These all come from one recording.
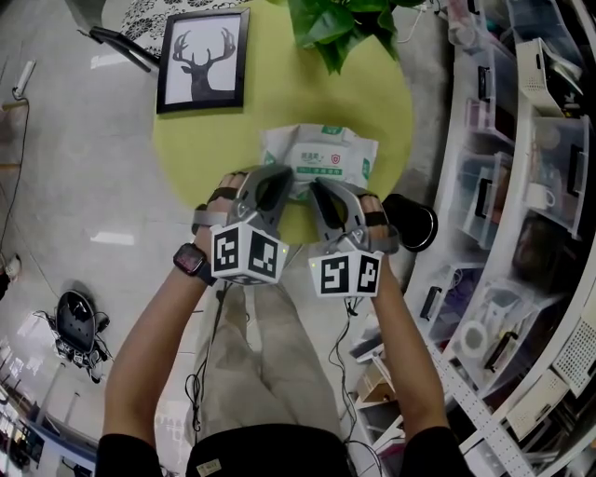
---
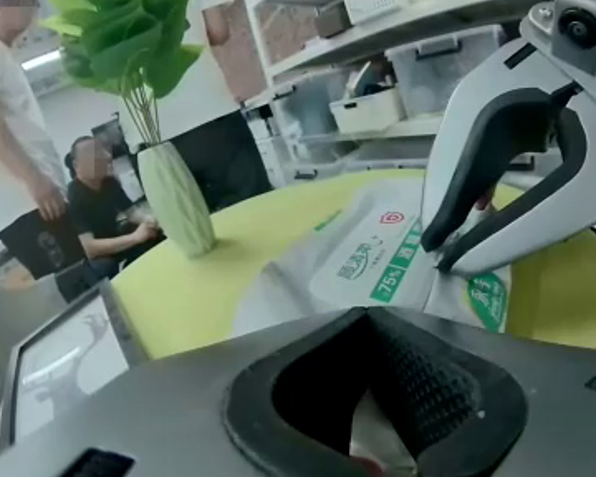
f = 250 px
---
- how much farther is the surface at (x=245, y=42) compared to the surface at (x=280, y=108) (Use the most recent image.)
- 102cm
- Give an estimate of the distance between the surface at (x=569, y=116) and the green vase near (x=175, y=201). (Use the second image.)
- 31cm
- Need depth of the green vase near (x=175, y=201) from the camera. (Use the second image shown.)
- 25cm
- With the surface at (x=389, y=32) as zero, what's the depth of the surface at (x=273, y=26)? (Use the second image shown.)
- 110cm
